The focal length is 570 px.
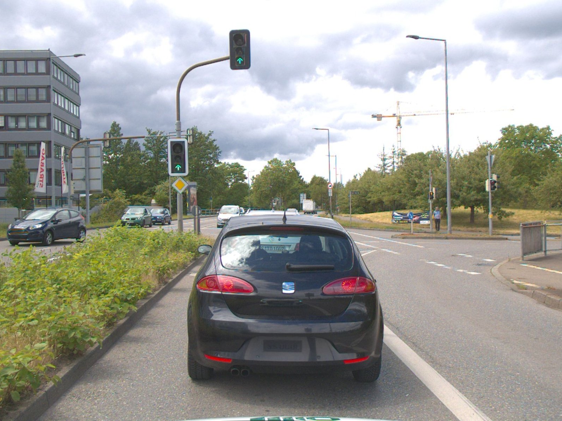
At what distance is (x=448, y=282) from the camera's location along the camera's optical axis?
12.2m

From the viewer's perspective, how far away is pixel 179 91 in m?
18.2

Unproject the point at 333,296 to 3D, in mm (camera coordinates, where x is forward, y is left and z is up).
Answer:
(4539, -421, -654)

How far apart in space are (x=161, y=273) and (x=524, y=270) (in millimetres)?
9094

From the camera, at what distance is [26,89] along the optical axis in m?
70.9

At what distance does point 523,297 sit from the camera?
10182mm

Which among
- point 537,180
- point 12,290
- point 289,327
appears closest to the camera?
point 289,327

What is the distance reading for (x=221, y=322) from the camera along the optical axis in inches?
178

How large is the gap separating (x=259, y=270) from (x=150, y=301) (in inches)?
172

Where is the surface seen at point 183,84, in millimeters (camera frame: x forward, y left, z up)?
(18216, 3155, 3901)

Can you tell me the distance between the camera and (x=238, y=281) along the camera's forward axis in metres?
4.60

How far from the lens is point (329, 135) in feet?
218

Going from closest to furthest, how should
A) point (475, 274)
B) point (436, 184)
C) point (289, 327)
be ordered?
point (289, 327), point (475, 274), point (436, 184)

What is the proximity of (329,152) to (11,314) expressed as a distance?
6167 cm

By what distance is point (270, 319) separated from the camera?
447cm

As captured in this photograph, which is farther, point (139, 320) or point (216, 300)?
point (139, 320)

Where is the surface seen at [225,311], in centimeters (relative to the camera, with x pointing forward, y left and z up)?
(458, 45, -78)

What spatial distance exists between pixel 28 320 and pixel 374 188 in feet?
249

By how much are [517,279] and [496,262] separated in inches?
180

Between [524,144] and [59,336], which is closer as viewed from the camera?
[59,336]

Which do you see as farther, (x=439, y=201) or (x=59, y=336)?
(x=439, y=201)

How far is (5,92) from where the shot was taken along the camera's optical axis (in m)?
70.8

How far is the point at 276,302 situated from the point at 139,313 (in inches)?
145
